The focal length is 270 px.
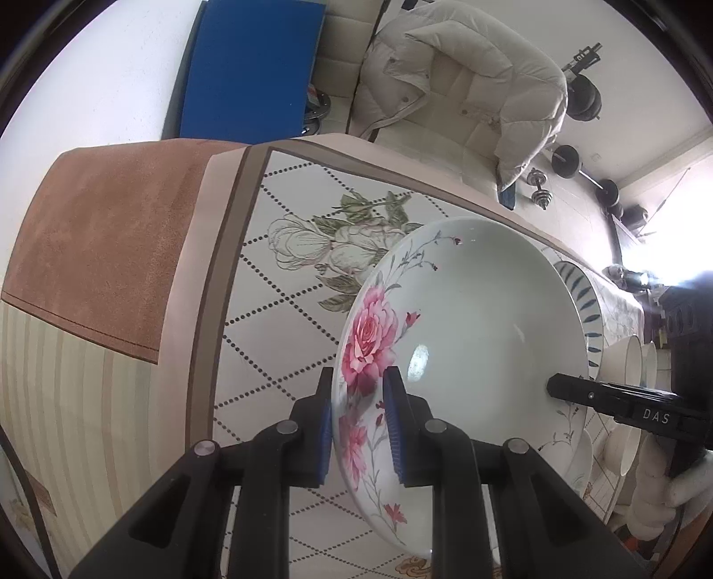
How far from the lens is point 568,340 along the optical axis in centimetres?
15.9

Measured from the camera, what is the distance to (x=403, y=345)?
0.133m

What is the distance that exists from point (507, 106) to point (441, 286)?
74.0 cm

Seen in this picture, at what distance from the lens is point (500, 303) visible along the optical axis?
6.32 inches

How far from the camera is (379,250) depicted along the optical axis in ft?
0.794

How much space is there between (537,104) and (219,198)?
31.20 inches

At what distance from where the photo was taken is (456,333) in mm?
149

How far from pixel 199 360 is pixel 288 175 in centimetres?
18.0

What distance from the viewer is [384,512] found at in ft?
0.329

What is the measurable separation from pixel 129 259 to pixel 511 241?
0.997ft

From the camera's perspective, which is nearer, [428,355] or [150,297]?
[428,355]

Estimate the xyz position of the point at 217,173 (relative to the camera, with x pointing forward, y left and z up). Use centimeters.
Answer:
(20.1, 12.6, 11.6)

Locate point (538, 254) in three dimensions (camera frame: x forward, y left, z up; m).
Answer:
(0.153, -0.121, 0.032)

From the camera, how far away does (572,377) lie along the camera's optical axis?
0.469 ft

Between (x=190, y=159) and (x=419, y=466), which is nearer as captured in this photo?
(x=419, y=466)

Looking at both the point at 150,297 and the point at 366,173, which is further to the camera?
the point at 366,173

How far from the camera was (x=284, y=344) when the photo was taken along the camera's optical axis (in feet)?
0.684
